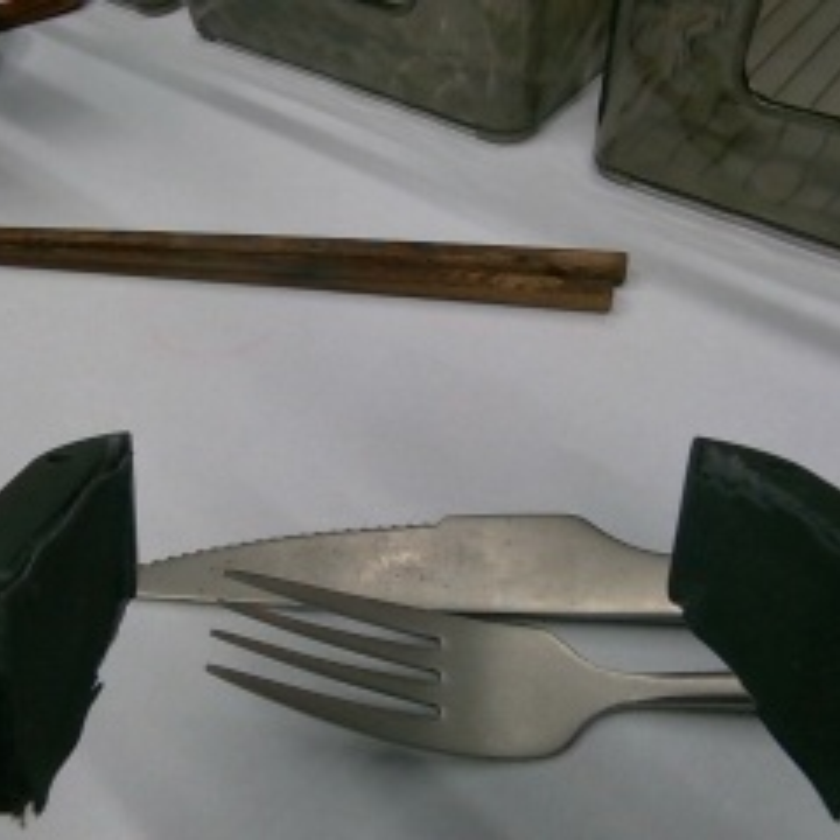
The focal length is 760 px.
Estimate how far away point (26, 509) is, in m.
0.069
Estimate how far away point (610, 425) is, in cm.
15.6
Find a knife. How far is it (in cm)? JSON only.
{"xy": [533, 565], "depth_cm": 13.9}
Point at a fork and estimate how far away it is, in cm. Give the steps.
Position in the image: (505, 694)
Edge pixels: (466, 753), (491, 623)
Size in the image = sqrt((491 - 466)^2 + (753 - 623)^2) = 132 px
Real size ≈ 2.2 cm
Depth = focal length * real size / size in the image = 760 * 2.2 / 132 = 12.7 cm
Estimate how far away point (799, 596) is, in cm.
7.4
